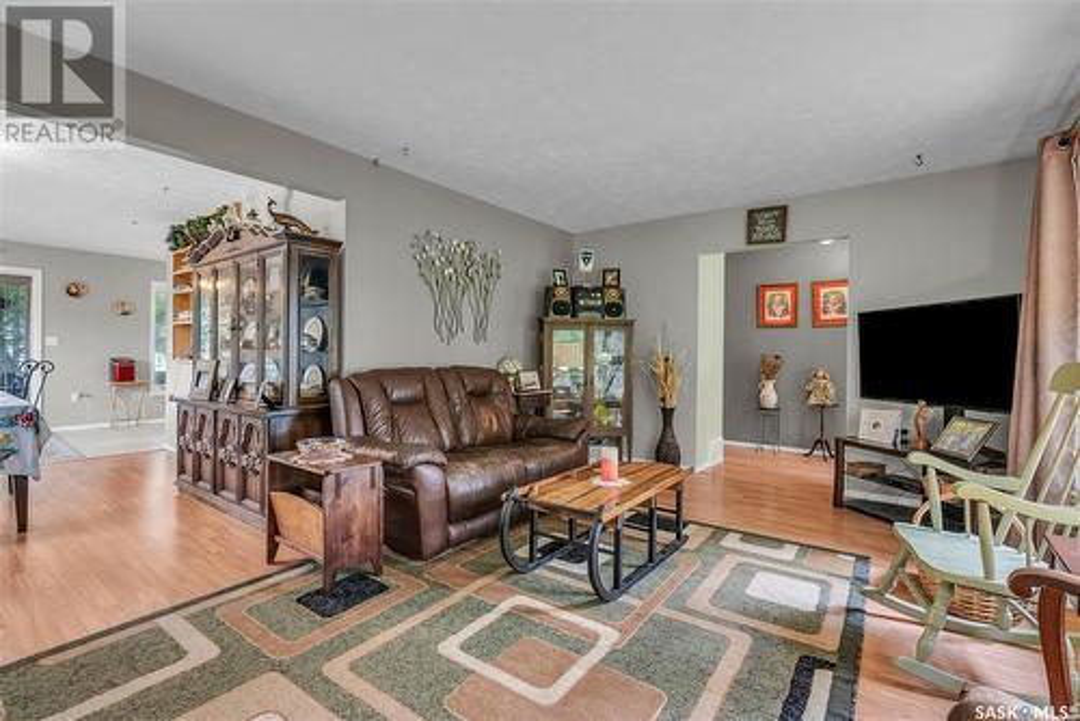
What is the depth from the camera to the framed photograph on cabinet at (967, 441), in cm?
303.3
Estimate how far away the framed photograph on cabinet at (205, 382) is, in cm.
393.2
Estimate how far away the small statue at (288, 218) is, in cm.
331.2
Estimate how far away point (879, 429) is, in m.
3.678
